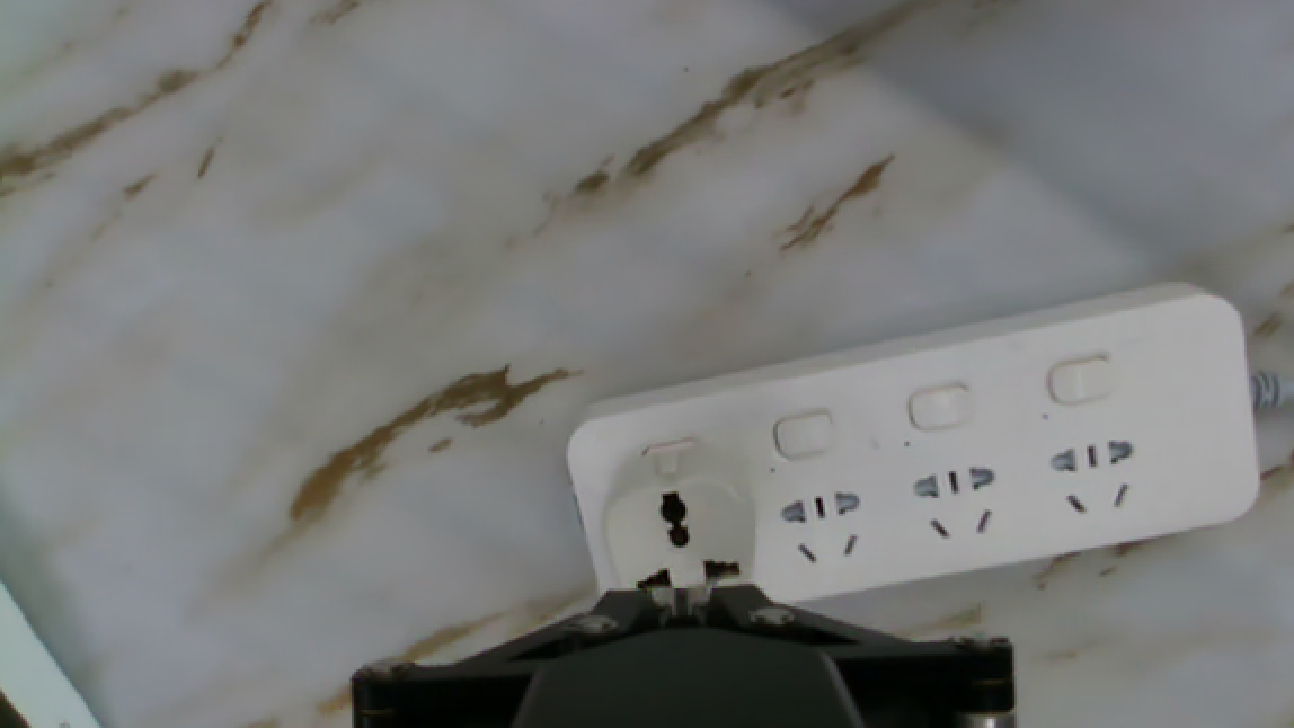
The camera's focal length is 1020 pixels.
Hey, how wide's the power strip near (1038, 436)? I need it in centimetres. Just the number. 7.6
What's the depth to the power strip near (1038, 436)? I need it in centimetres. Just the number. 31.4
